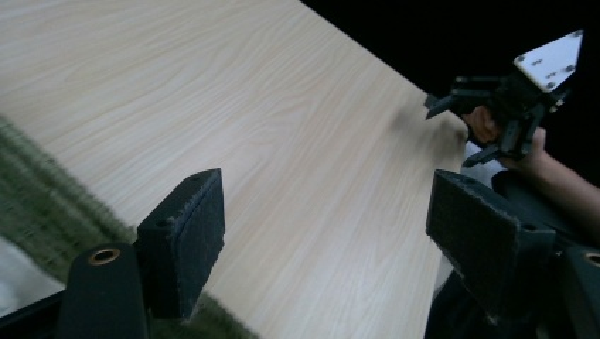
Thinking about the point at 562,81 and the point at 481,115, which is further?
the point at 481,115

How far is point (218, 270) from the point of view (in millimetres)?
255

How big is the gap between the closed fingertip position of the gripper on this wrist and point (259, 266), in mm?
180

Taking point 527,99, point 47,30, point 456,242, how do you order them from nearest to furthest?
point 456,242
point 47,30
point 527,99

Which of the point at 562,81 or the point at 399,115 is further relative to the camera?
the point at 399,115

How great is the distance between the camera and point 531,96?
367 millimetres

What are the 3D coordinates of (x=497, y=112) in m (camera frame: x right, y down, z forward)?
(0.262, -0.077, 0.406)

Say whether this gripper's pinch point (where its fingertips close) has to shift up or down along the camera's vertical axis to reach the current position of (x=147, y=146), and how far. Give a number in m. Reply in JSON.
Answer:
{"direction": "up", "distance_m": 0.030}

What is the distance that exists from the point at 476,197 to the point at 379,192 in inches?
11.86

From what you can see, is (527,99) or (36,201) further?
(527,99)

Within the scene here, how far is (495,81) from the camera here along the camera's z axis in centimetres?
40.5

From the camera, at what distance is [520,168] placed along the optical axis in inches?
18.17

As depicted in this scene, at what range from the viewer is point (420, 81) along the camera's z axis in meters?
0.608

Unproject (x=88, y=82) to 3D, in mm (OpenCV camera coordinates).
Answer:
(-212, -87, 305)

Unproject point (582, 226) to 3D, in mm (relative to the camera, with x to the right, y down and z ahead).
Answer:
(427, 86, 461)

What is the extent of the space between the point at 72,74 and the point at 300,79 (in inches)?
10.45

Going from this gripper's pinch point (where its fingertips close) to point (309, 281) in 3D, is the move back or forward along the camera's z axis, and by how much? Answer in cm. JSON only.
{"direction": "forward", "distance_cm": 16.5}

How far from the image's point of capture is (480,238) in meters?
0.076

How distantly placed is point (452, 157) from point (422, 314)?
0.862ft

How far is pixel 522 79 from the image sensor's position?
367 mm

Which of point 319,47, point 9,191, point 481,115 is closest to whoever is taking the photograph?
point 9,191

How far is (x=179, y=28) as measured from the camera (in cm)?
39.8

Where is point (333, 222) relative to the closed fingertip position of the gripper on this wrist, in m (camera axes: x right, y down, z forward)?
(0.025, 0.048, 0.211)

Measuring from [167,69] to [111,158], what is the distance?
0.135 meters

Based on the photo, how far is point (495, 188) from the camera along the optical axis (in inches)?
18.81

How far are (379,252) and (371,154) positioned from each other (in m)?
0.135

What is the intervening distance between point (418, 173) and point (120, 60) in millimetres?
391
